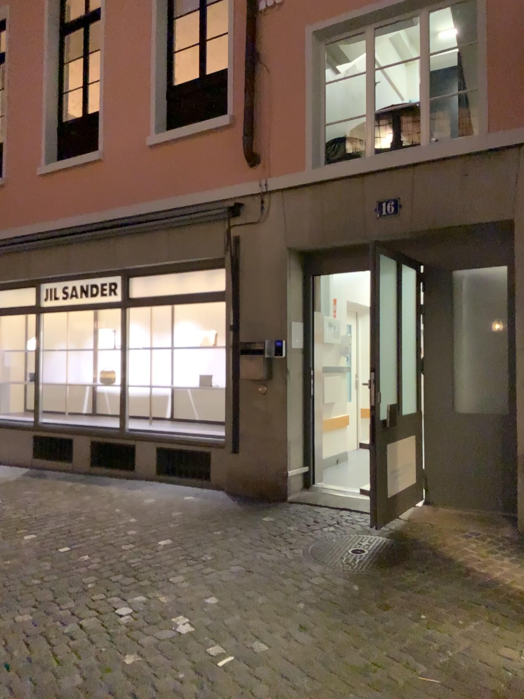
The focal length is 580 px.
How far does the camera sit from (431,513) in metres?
4.94

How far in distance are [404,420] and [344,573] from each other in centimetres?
140

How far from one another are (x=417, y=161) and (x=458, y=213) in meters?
0.60

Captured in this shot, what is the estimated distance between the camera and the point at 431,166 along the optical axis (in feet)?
16.0

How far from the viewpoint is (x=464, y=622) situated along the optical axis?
9.60 feet

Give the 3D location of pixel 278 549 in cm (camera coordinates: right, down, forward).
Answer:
(12, 145, 409)

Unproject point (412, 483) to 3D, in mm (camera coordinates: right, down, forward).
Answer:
(1255, 1174, 4840)

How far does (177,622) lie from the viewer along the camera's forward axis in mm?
3004

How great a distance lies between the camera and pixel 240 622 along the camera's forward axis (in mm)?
2996

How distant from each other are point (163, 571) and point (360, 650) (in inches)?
58.4

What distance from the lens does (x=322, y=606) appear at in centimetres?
316

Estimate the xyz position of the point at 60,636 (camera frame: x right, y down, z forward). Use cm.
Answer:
(-99, 146, 289)

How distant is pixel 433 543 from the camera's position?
4.16 m

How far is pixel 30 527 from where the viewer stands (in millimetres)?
4711

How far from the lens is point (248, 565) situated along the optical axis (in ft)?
12.4
